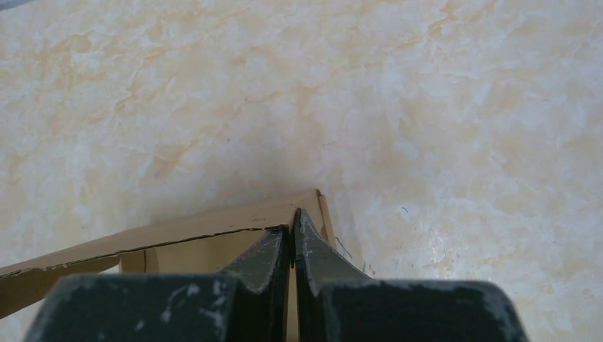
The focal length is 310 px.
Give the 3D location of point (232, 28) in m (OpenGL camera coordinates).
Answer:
(-0.077, 0.162, -0.342)

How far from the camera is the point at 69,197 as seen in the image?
341 millimetres

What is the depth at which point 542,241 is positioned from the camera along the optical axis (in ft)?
0.856

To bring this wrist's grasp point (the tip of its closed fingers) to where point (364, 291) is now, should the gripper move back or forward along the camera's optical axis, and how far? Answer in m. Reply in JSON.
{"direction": "back", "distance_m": 0.116}

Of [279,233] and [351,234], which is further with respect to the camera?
[351,234]

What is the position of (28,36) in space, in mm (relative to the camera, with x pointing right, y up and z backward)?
(-347, 173, -387)

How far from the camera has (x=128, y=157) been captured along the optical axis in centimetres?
33.7

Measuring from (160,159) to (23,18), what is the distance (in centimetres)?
28.3

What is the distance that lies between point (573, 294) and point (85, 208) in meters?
0.475

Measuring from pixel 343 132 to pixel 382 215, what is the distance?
0.087 meters

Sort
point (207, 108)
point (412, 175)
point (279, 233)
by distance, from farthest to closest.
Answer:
point (207, 108), point (412, 175), point (279, 233)

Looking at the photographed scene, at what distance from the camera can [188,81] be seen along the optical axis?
1.115ft

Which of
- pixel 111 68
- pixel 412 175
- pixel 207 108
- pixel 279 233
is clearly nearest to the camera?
pixel 279 233

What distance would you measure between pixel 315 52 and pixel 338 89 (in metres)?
0.048

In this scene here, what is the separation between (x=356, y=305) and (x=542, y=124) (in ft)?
1.078

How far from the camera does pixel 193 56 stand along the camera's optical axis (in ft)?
1.128

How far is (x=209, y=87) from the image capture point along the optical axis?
0.334 metres

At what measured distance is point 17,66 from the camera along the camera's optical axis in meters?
0.382

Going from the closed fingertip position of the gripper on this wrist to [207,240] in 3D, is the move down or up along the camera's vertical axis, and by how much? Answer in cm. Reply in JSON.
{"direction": "down", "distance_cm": 4.5}

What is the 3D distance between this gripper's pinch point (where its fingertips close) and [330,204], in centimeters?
14.8

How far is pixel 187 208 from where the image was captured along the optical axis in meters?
0.317

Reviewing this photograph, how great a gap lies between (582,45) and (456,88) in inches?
4.63

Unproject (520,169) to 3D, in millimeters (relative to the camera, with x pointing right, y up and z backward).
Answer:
(196, 3, -272)

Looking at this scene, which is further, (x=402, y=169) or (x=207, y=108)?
(x=207, y=108)

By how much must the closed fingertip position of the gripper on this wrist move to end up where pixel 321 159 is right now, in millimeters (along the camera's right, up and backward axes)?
(23, 34, -154)

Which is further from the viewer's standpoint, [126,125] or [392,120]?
[126,125]

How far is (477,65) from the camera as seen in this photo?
29.3 cm
